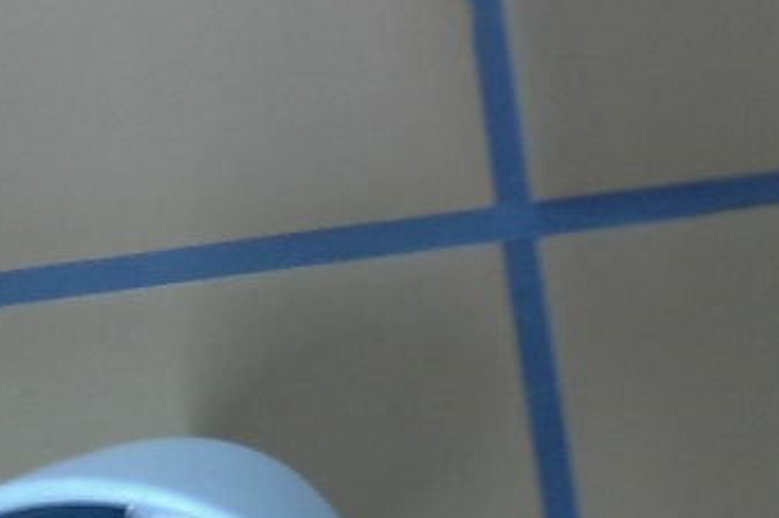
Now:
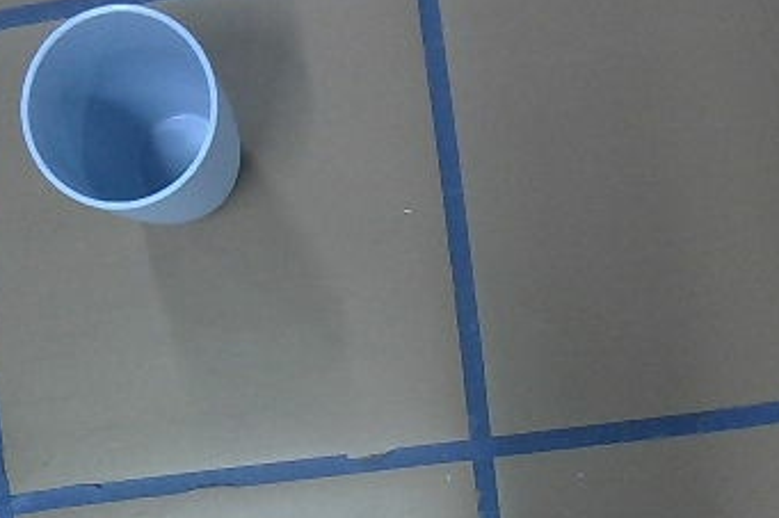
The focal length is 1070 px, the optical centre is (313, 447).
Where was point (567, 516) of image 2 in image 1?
out of view
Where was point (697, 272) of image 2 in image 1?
out of view
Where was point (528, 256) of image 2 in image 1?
out of view
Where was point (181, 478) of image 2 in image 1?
out of view
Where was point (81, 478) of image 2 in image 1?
out of view
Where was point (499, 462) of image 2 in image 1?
out of view
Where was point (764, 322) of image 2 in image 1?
out of view
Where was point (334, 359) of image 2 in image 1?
out of view
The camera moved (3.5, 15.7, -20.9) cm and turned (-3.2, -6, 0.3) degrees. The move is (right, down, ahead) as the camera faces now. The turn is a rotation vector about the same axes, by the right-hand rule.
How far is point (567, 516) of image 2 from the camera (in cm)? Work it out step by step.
Match in image 1: out of view, so can't triangulate
Estimated depth ≈ 50.0 cm
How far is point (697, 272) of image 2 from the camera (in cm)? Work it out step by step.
Match in image 1: out of view, so can't triangulate
Estimated depth ≈ 48.6 cm
